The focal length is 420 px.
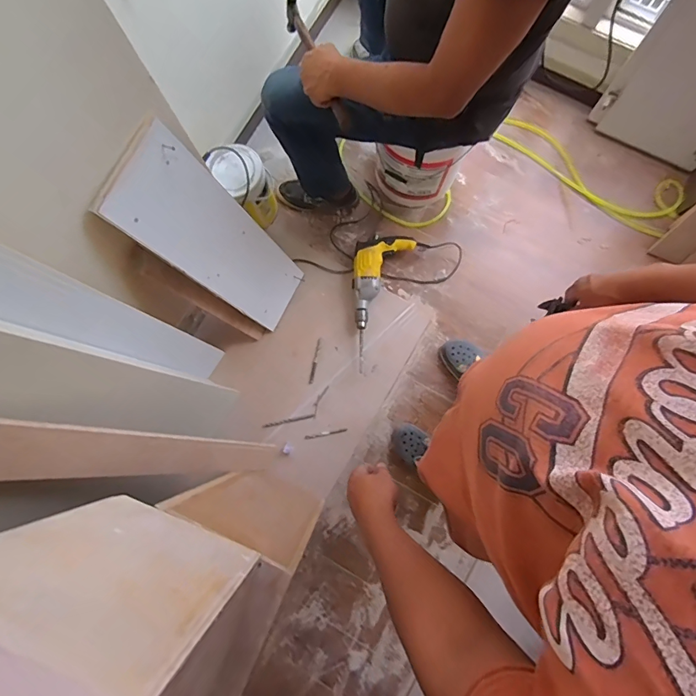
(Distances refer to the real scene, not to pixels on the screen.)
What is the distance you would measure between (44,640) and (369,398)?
101.4cm

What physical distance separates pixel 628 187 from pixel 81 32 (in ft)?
4.988

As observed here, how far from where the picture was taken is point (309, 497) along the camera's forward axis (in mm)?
1249

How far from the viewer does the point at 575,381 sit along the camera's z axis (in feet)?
0.972

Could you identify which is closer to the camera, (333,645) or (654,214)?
(333,645)

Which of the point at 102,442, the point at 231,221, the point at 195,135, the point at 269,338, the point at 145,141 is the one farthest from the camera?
the point at 269,338

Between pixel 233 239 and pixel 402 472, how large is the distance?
812 mm

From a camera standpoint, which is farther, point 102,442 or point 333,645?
point 333,645

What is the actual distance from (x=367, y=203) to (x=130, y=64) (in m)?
0.801

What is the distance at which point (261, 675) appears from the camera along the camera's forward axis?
124.2cm

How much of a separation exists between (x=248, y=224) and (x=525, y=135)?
3.269ft

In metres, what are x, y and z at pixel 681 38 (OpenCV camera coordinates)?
(0.897, -0.831, 1.139)

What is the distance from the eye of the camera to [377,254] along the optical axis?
1299 mm

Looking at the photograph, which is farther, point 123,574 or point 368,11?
point 368,11

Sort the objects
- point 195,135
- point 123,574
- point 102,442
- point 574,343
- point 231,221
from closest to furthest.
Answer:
1. point 574,343
2. point 123,574
3. point 102,442
4. point 231,221
5. point 195,135

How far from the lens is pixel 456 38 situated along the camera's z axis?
679mm

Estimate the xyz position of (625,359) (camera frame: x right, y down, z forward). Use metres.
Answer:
(0.184, 0.008, 0.281)

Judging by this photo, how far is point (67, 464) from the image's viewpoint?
61.9 cm

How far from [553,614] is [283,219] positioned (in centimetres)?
132.4

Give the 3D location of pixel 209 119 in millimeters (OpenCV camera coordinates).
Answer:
(-372, -612, 1138)

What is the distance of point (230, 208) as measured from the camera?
99.8cm

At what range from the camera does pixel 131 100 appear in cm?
73.6

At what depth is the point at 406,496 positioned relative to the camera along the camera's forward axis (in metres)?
1.299
